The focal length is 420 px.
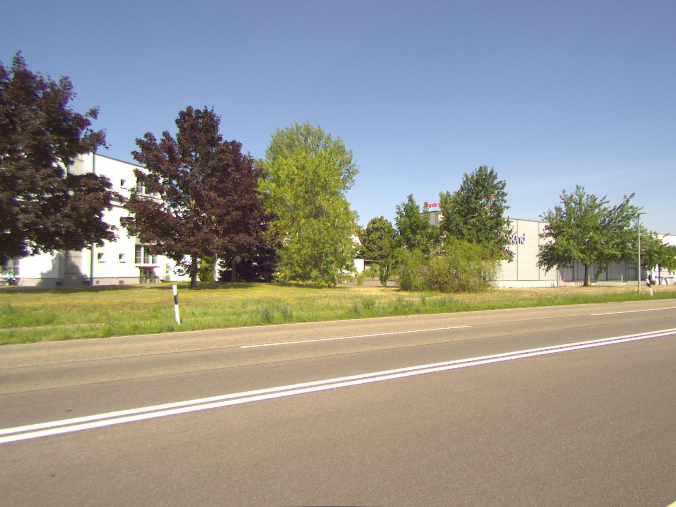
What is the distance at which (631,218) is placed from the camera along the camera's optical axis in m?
34.4

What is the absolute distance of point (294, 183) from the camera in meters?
29.6

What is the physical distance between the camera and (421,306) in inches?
572

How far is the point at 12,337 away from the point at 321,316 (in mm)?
7339

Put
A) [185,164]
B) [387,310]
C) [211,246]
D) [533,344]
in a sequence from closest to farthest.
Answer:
[533,344], [387,310], [211,246], [185,164]

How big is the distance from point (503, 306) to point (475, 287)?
7.96 m

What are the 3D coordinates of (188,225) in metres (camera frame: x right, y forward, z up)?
(-7.91, 21.96, 1.41)

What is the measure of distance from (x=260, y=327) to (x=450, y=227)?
77.8ft

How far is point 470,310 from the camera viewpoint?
14.3 metres

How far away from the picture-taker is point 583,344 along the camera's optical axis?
7.41 m

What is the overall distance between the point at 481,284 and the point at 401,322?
1480 centimetres

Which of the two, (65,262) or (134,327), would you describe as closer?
(134,327)

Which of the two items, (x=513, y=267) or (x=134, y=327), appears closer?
(x=134, y=327)

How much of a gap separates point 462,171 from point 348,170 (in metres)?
19.9

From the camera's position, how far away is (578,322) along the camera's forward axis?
10.5 metres

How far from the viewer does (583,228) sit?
1389 inches

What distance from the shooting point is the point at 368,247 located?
260 feet

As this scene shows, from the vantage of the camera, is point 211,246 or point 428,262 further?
point 428,262

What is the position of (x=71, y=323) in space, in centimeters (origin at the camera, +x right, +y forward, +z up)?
(-730, 1131, -185)

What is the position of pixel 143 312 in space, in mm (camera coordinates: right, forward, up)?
(-6040, 12888, -1778)

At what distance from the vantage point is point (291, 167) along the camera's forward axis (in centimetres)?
2847

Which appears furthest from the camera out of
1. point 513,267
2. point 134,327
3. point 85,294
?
point 513,267

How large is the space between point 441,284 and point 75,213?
737 inches
